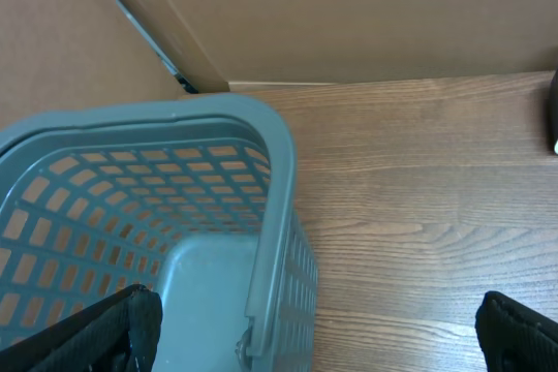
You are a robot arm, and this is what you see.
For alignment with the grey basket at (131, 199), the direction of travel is left.
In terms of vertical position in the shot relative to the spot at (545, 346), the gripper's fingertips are further up.
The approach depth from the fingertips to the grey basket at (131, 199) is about 11.1 in.
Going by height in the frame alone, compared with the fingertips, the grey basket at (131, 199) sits higher.
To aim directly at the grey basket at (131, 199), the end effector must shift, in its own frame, down.
